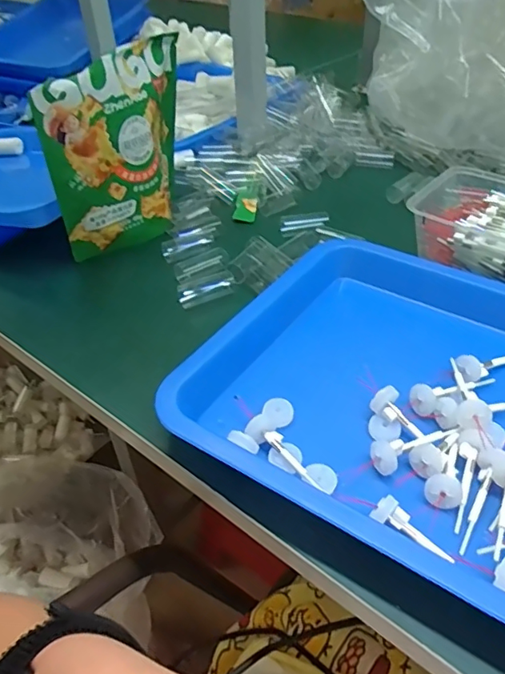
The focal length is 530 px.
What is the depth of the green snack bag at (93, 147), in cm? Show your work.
Edge pixels: (104, 54), (102, 252)
Physical size: about 18.9 cm
Size in the image = sqrt((104 - 102)^2 + (252 - 54)^2) = 198 px
Depth = focal length * physical size / size in the image = 530 * 18.9 / 198 = 50.6 cm
